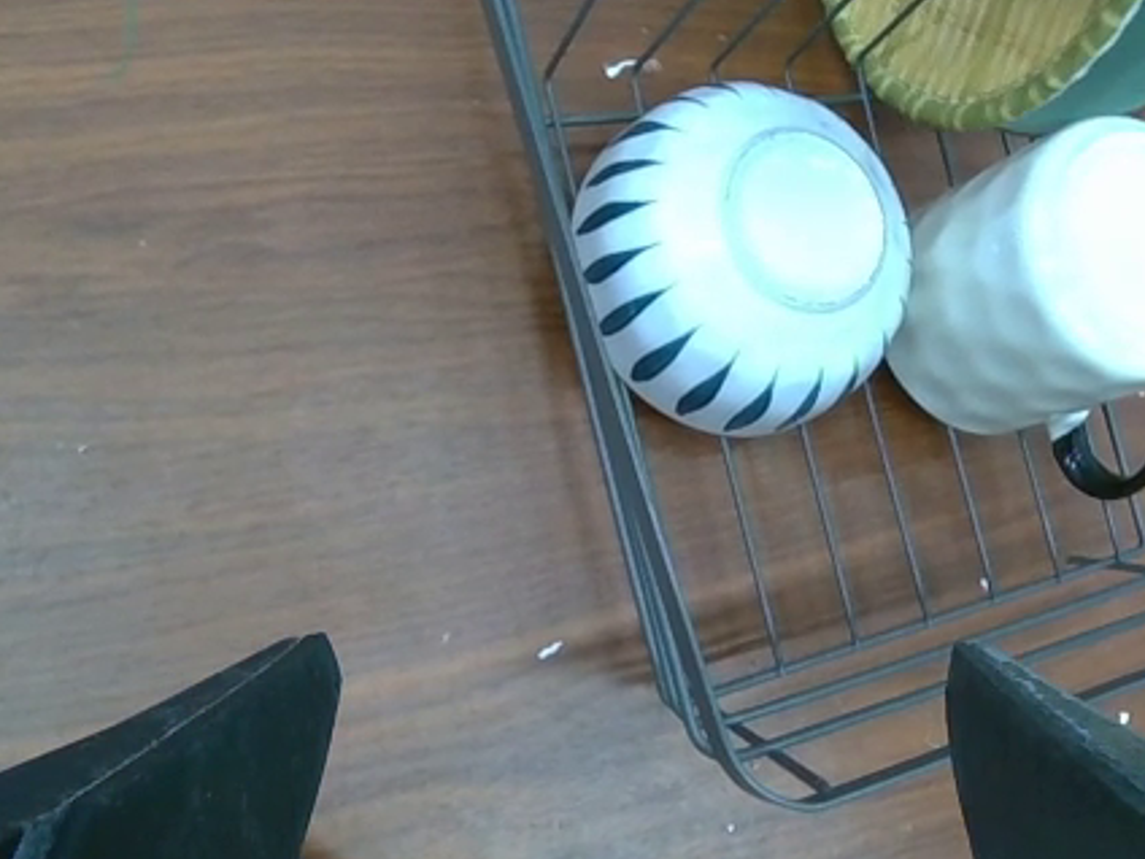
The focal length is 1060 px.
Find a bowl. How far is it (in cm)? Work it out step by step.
Pixel: (741, 220)
Endpoints: (691, 90), (802, 424)
Size in pixels = sqrt((802 - 691)**2 + (424 - 90)**2) = 352 px
Physical size ~ 10.6 cm
Depth = focal length * physical size / size in pixels = 1060 * 10.6 / 352 = 31.9 cm
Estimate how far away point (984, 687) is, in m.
0.13
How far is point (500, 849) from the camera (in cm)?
33.1
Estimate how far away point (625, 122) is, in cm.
37.2
